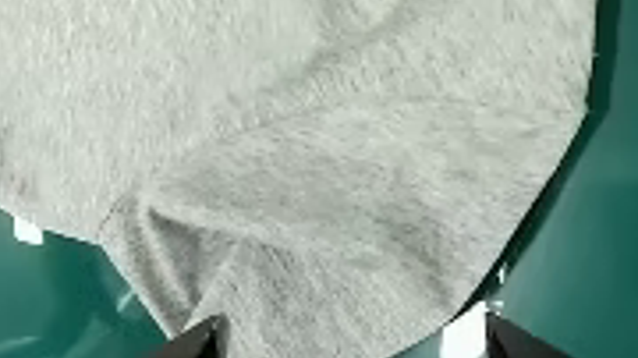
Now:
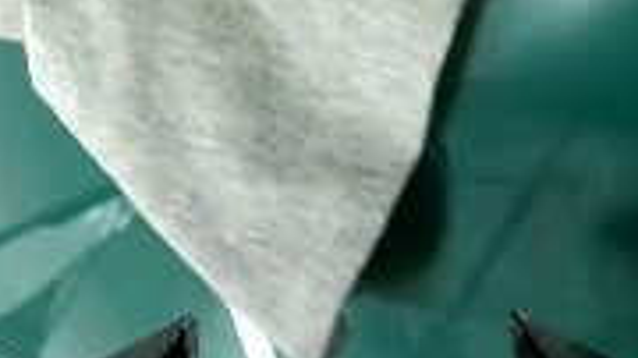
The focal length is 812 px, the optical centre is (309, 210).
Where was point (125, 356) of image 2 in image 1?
on the gripper
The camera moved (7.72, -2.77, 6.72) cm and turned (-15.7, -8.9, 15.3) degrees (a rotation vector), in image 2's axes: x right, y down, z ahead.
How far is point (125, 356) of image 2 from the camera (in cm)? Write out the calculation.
In image 1: it moves with the camera, so can't triangulate
Depth by eye ≈ 14.2 cm
